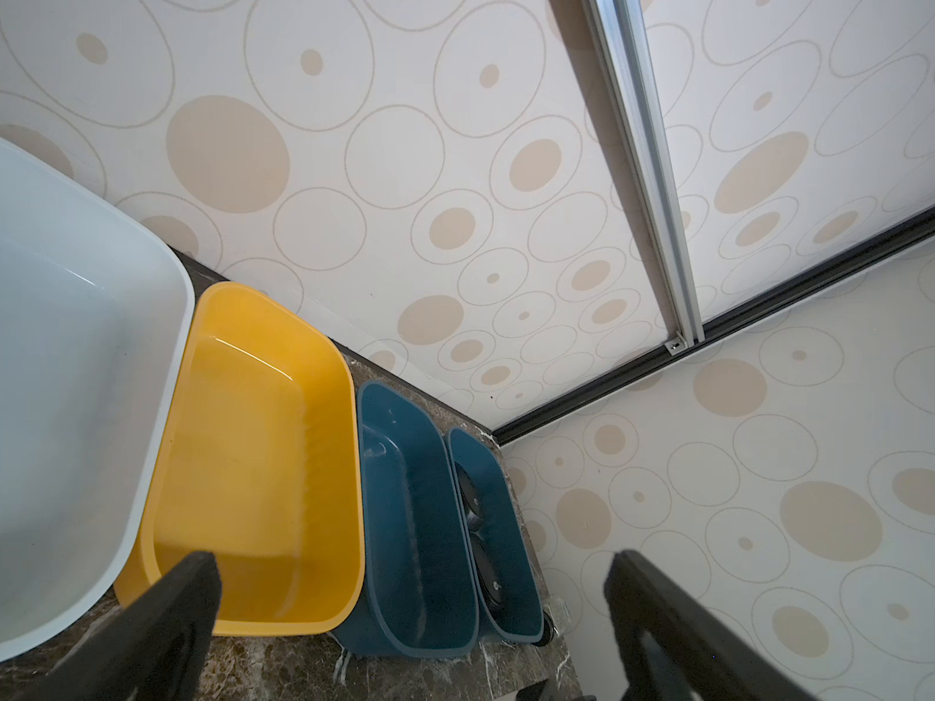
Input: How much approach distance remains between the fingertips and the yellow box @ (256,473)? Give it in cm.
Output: 19.3
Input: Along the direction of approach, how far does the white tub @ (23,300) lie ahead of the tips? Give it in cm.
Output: 18.1
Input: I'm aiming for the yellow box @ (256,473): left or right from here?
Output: left
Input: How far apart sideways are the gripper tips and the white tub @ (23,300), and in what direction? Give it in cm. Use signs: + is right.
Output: -25.5
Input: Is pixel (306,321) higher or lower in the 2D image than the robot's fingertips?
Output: higher
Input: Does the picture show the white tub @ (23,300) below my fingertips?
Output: no
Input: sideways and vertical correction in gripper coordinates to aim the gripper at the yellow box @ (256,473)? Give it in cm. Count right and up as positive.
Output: (-13.1, -15.2)
